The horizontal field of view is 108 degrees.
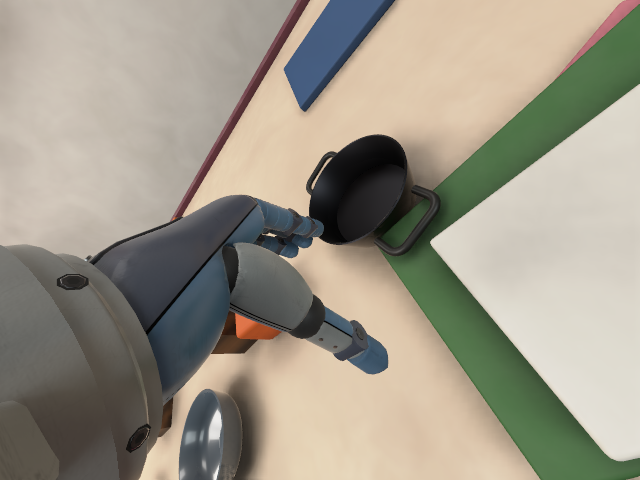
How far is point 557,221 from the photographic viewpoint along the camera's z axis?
0.15 meters

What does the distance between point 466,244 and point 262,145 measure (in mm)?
688

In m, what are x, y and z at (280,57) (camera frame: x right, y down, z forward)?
(-0.150, -0.691, 0.882)

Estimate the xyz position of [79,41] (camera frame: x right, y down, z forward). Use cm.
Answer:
(-148.2, -122.3, 143.5)

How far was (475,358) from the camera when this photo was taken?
0.18m

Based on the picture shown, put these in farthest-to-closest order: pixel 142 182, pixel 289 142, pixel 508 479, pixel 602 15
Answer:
pixel 142 182
pixel 289 142
pixel 602 15
pixel 508 479

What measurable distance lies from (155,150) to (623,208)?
2.50 meters

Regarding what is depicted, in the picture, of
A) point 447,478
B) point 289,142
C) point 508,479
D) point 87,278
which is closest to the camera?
point 87,278

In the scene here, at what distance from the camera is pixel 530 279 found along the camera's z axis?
0.496ft

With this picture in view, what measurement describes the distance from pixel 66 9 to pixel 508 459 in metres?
2.48

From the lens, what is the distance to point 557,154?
0.529 feet

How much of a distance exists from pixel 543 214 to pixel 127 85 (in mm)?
2364

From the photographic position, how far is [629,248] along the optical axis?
0.13 m

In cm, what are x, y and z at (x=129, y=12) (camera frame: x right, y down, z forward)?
(-117.0, -139.7, 143.0)

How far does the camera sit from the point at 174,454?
0.52 m

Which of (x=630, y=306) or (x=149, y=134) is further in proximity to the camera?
(x=149, y=134)

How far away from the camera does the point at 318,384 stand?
31.2cm

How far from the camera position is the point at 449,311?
0.20 m

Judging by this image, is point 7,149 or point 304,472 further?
point 7,149

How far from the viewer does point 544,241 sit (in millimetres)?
152

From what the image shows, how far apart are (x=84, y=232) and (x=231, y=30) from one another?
218.2 cm

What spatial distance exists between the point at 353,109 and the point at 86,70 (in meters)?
2.10

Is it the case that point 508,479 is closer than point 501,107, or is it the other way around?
point 508,479
